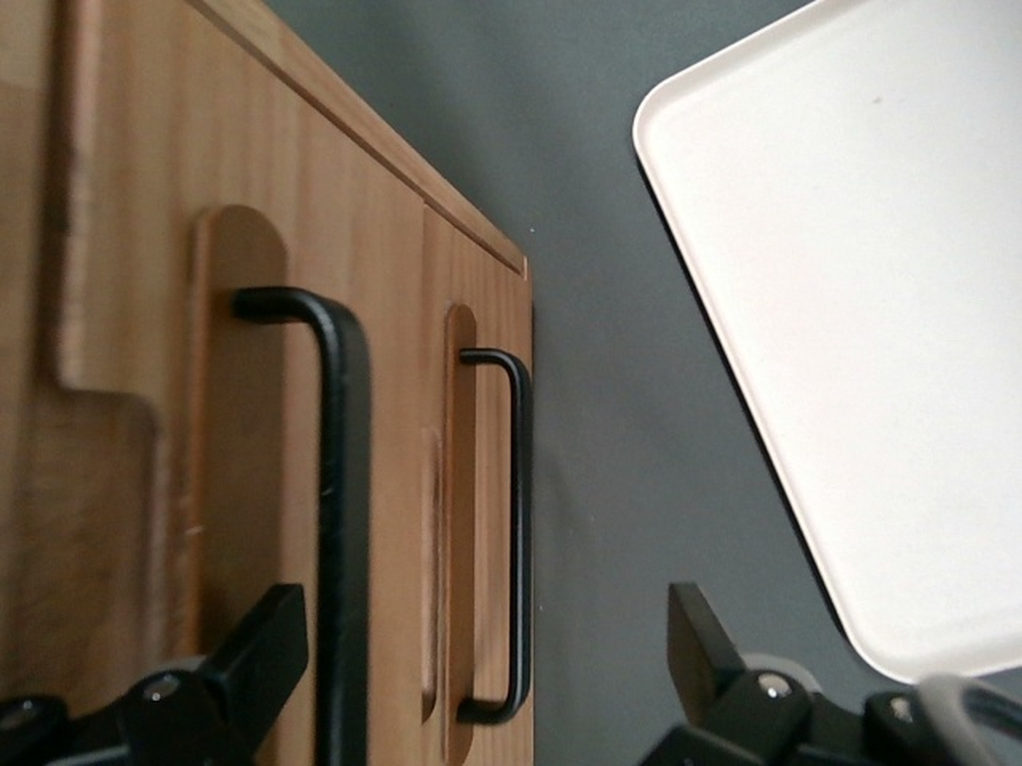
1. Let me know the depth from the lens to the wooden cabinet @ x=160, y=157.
0.124 metres
